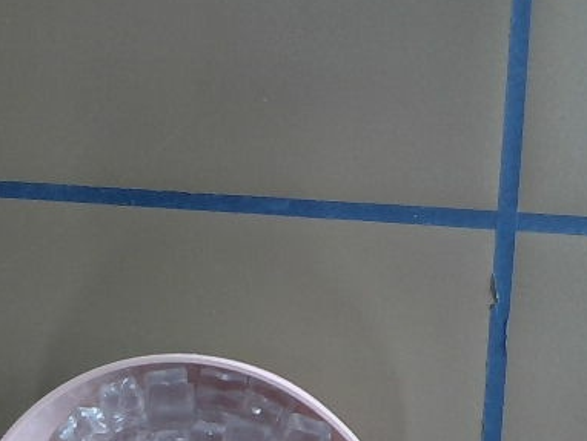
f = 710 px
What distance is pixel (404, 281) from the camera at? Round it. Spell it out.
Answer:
thirty-nine centimetres
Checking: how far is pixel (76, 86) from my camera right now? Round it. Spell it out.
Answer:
forty-one centimetres
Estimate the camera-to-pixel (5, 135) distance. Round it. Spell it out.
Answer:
forty-one centimetres
